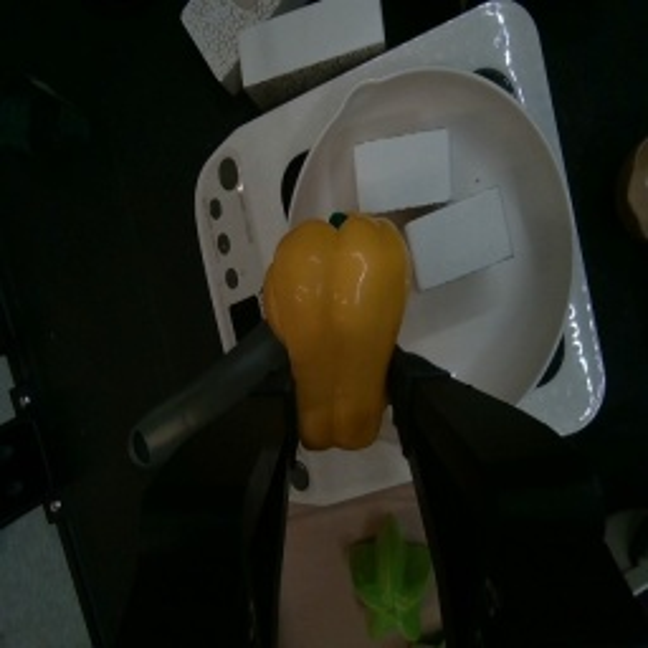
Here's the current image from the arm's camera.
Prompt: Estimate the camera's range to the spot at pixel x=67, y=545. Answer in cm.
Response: 27.5 cm

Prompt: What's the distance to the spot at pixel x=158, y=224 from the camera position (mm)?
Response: 247 mm

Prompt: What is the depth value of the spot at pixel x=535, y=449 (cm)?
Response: 7.9 cm

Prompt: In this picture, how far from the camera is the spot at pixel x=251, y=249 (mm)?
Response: 211 mm

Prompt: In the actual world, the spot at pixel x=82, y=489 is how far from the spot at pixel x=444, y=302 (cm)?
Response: 25.4 cm

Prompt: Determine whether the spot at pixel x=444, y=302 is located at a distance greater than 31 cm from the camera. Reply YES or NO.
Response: NO

